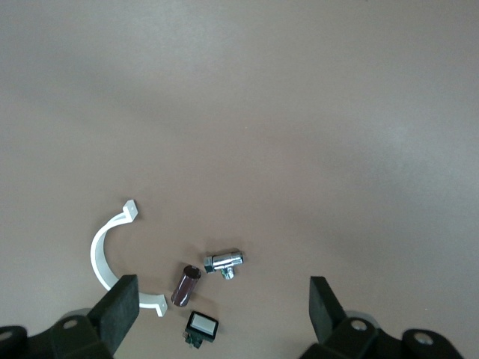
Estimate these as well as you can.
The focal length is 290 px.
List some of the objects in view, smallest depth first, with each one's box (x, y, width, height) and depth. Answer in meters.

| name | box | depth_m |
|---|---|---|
| silver metal pipe fitting | [204, 251, 39, 29] | 0.437 |
| brown cylinder | [171, 266, 30, 41] | 0.454 |
| white curved plastic handle | [91, 200, 77, 117] | 0.464 |

